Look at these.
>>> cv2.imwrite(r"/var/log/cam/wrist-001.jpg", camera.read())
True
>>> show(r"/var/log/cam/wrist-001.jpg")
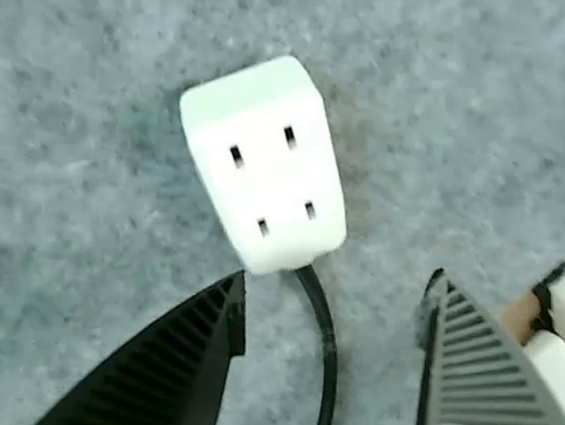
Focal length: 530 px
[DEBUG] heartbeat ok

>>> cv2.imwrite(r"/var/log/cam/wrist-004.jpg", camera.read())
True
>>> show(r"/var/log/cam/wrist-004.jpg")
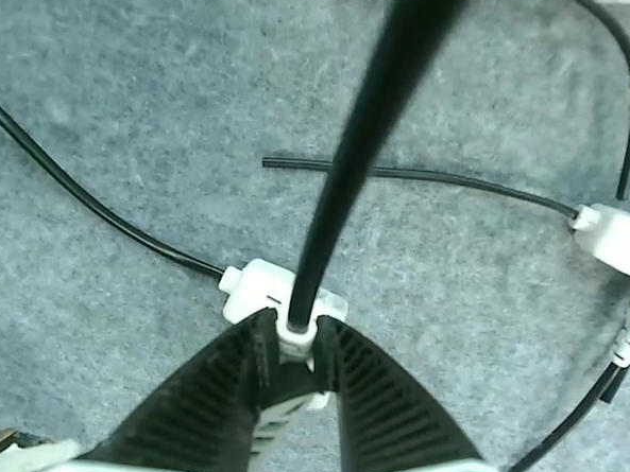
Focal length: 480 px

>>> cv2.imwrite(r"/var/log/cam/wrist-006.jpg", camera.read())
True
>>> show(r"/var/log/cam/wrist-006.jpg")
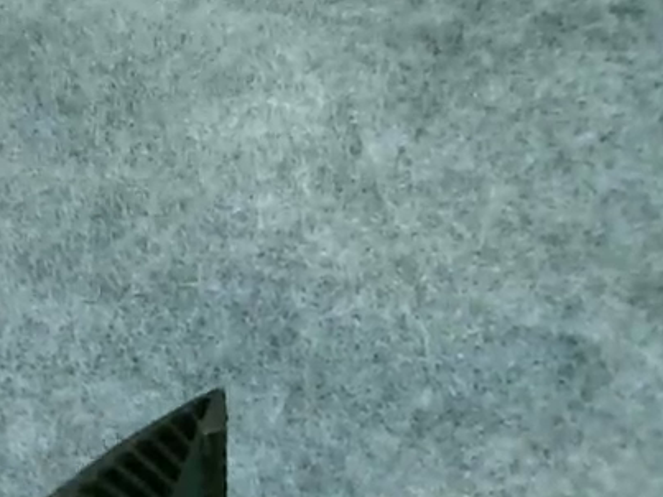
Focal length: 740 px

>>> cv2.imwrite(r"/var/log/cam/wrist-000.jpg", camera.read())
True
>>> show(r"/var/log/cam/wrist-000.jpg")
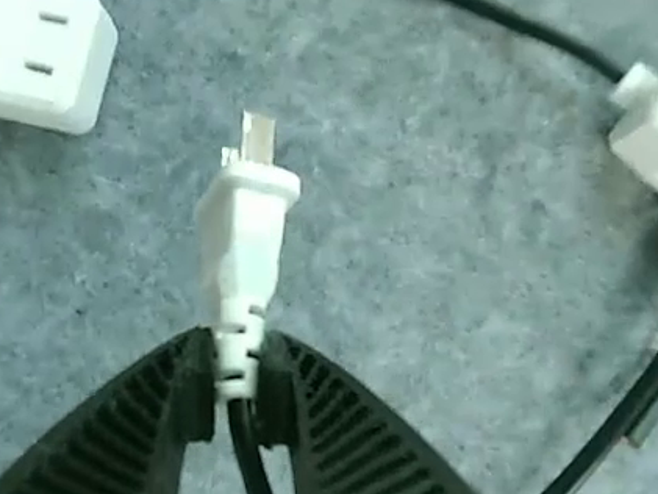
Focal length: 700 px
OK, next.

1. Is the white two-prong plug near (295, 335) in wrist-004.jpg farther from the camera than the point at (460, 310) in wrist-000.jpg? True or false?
false
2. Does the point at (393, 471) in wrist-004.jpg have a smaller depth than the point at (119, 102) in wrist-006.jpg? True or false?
true
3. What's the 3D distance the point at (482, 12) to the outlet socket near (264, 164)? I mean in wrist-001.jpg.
67 mm
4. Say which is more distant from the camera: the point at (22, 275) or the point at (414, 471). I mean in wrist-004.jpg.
the point at (22, 275)
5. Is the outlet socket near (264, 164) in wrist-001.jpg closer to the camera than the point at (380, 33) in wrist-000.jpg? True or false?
true
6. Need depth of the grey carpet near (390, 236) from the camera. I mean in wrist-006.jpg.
153 mm
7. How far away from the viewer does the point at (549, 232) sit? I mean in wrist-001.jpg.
171 mm
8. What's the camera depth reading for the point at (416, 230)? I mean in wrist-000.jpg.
177 mm
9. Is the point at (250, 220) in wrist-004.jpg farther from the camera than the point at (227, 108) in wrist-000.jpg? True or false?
true
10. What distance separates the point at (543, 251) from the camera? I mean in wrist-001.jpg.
175 mm
